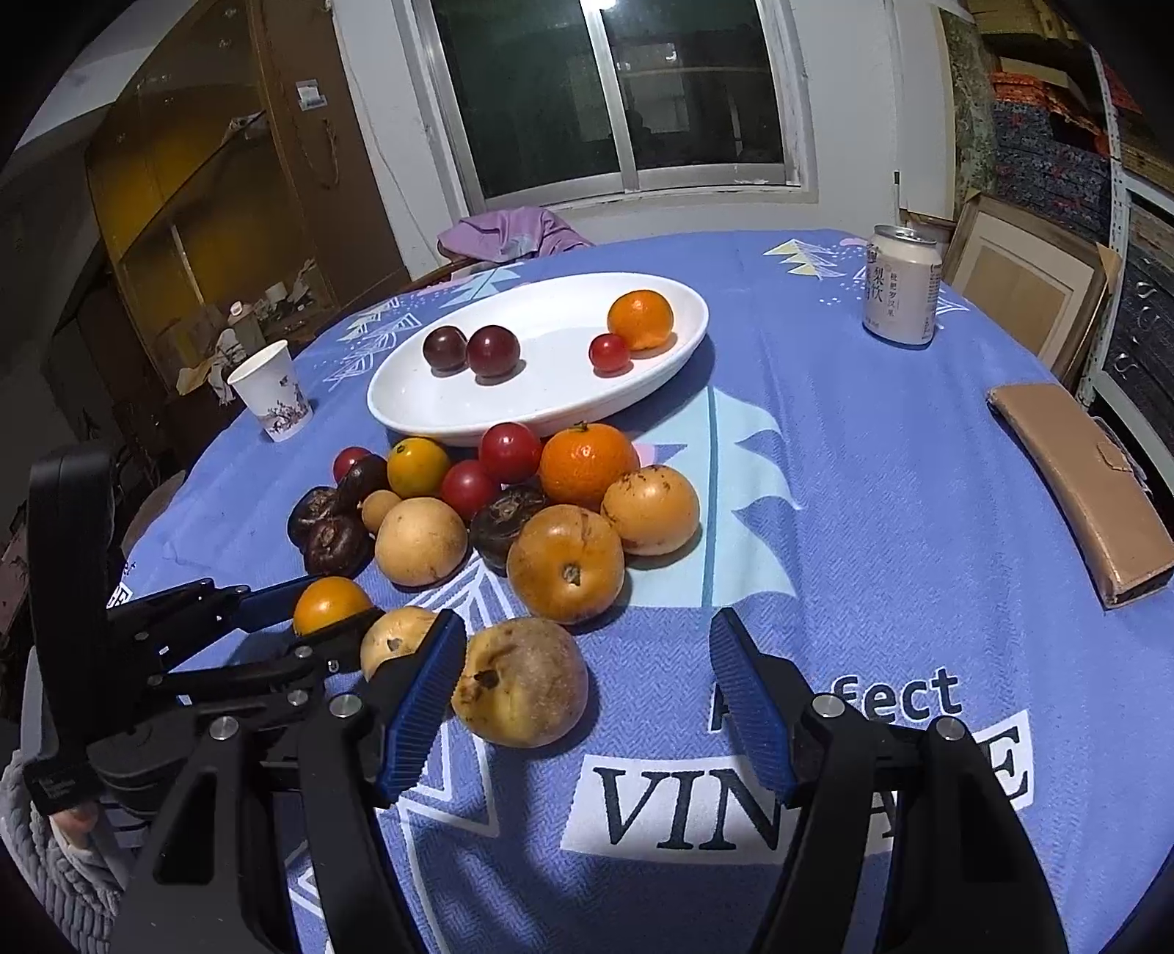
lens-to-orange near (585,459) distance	0.19 meters
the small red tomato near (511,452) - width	0.03 meters
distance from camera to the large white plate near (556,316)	0.39 meters
